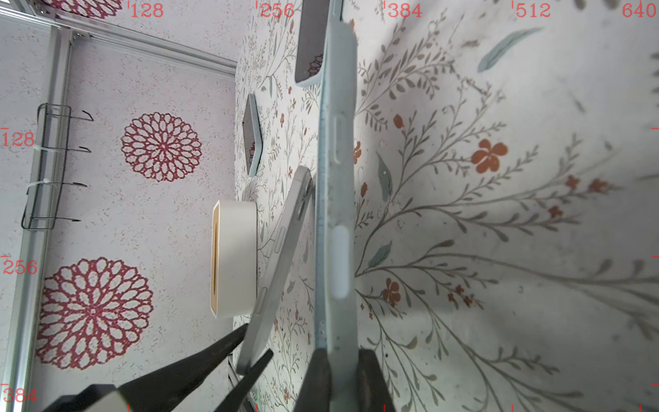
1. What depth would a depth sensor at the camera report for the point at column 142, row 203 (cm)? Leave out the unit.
69.0
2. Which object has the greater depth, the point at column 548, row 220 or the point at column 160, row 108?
point at column 160, row 108
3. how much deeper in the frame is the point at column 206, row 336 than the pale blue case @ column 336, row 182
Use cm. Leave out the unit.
60.7
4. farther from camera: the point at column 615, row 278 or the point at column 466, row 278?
point at column 466, row 278
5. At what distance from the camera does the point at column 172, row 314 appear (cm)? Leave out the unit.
67.8
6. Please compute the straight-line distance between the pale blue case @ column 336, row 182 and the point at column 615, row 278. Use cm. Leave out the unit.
8.8
